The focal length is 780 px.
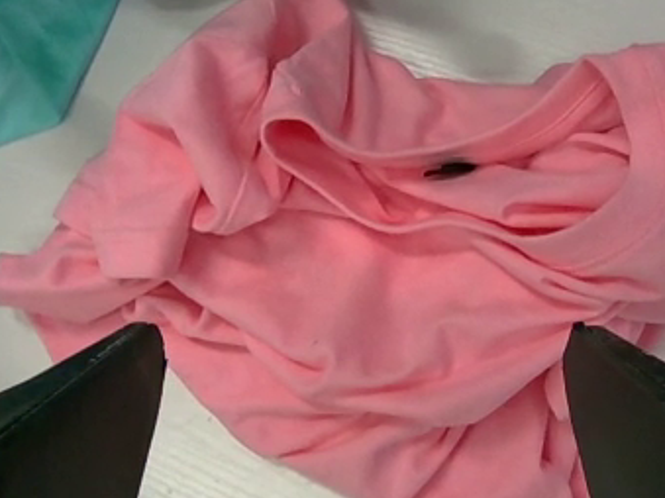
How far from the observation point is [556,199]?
29.7 centimetres

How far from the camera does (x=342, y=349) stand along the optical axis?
32.9cm

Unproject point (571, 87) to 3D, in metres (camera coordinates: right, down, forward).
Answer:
(0.099, -0.067, 0.314)

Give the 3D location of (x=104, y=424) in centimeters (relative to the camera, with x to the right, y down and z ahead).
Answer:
(-3.5, 2.7, 12.0)

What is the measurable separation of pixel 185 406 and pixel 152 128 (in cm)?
14.4

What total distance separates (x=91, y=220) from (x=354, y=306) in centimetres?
13.7

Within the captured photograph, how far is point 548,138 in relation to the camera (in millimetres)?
329

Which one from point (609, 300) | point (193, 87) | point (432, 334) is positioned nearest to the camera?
point (609, 300)

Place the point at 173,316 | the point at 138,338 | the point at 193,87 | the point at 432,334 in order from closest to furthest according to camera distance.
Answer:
the point at 138,338
the point at 432,334
the point at 193,87
the point at 173,316

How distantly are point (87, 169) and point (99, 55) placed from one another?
8.9 centimetres

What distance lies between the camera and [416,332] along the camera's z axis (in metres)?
0.329

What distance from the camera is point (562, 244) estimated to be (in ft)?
0.940

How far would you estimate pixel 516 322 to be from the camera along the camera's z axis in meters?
0.303

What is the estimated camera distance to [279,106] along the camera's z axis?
0.339 m

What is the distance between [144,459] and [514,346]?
0.655 ft

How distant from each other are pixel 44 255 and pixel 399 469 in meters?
0.209

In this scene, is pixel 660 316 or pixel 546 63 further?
pixel 546 63

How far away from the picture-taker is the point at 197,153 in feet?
1.131

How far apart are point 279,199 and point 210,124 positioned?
0.046 metres

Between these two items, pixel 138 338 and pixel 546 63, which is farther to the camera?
pixel 546 63

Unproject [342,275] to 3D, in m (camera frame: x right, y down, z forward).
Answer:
(0.005, 0.012, 0.361)

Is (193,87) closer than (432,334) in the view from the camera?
No

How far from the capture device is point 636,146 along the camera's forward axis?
0.292 meters
